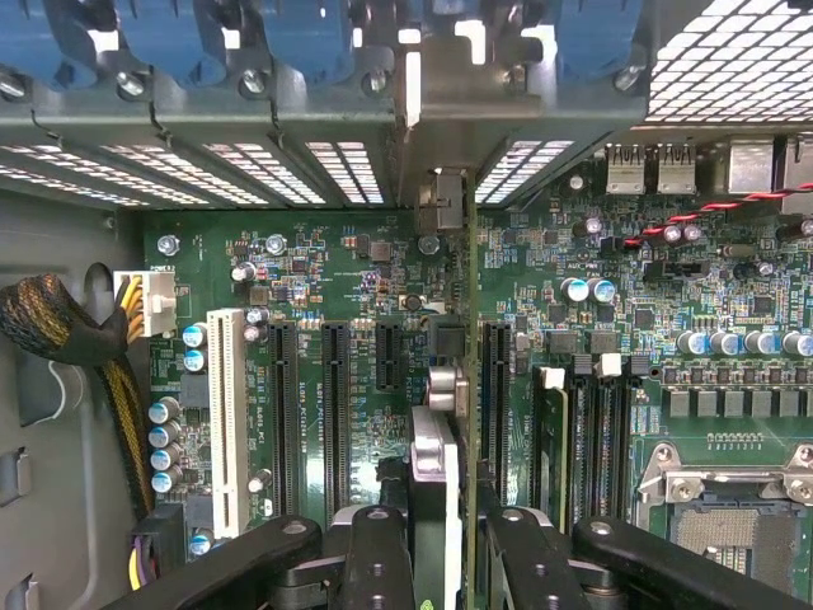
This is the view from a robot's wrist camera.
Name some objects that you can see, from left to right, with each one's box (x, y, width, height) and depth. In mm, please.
- black cable bundle: [0, 274, 154, 246], 127 mm
- green motherboard: [145, 187, 668, 412], 195 mm
- red and black wire: [624, 182, 189, 67], 173 mm

